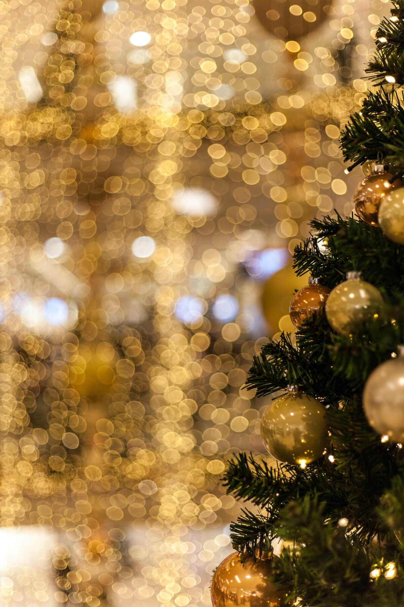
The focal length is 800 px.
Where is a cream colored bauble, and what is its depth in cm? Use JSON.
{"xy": [352, 303], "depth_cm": 84.6}
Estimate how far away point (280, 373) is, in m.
0.96
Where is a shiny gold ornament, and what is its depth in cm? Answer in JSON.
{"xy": [294, 428], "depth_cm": 91.4}
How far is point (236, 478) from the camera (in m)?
0.92
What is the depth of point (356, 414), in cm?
86.9
